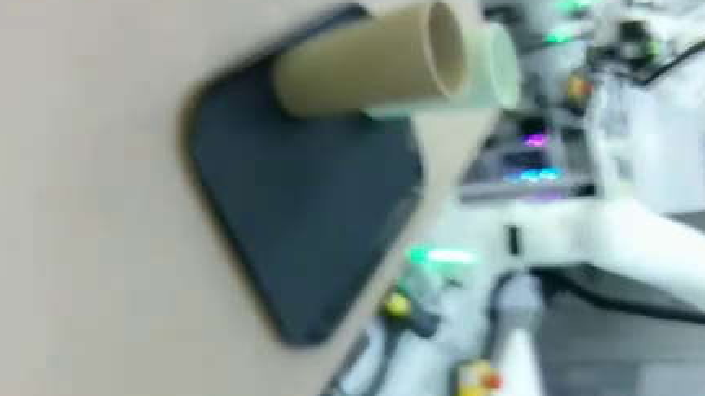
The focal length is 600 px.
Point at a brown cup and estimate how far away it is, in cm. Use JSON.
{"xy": [403, 54], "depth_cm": 44.0}
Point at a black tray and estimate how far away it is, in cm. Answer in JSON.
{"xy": [312, 198], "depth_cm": 57.0}
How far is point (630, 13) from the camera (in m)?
0.834
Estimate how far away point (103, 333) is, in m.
0.376
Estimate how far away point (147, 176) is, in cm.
41.2
